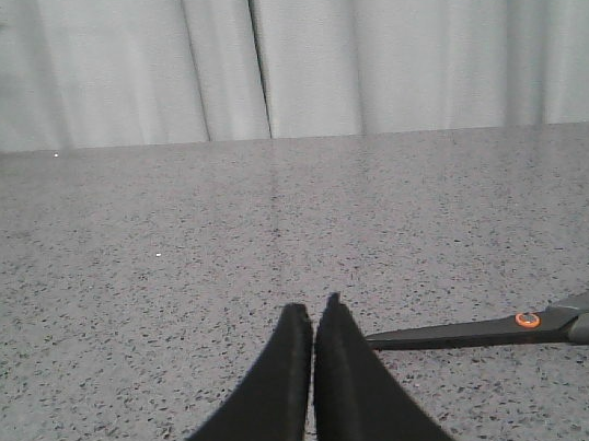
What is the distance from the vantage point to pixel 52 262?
14.72 inches

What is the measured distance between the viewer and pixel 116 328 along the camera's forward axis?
296 millimetres

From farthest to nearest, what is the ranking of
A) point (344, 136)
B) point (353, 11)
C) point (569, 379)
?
point (344, 136) > point (353, 11) > point (569, 379)

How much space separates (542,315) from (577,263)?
0.075 meters

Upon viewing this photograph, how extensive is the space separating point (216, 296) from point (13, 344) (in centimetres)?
10.5

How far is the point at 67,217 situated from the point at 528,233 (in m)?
0.349

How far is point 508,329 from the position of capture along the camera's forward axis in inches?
10.06

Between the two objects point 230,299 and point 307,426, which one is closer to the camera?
point 307,426

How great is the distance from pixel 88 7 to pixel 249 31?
0.173m

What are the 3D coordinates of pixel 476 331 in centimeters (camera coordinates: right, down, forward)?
(8.7, 5.3, 25.9)

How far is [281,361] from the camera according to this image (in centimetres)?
8.9

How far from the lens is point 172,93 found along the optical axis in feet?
1.957

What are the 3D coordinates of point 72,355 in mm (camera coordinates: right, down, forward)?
(-110, 66, 279)

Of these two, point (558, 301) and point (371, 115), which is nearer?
point (558, 301)

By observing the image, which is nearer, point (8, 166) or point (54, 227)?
point (54, 227)

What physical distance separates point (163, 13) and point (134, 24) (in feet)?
0.116

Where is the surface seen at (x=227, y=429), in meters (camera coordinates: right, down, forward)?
(-0.008, 0.026, 0.071)

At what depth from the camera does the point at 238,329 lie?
11.21 inches

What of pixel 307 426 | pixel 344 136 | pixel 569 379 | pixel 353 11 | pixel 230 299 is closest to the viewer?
pixel 307 426

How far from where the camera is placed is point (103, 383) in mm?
257

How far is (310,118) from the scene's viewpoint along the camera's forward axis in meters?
0.597

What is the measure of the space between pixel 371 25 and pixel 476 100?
14.0 centimetres

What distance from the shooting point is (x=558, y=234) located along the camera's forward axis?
0.351 m
